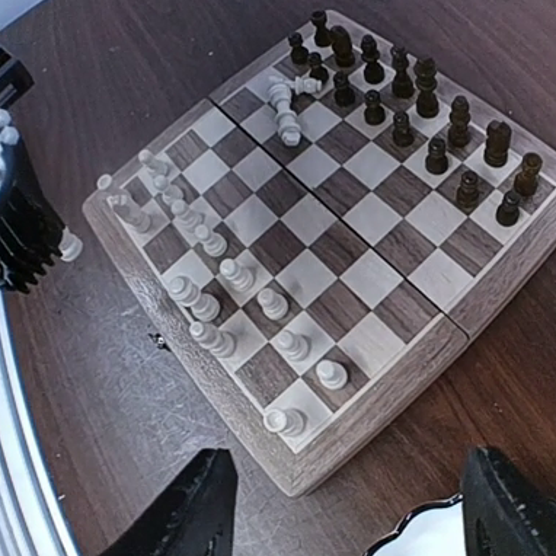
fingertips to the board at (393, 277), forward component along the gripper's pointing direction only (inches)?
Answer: Around 8 in forward.
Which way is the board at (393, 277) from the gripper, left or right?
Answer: Right, as far as I can tell.
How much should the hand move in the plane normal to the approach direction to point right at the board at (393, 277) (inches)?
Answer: It's 1 in right and 3 in down in the gripper's frame.
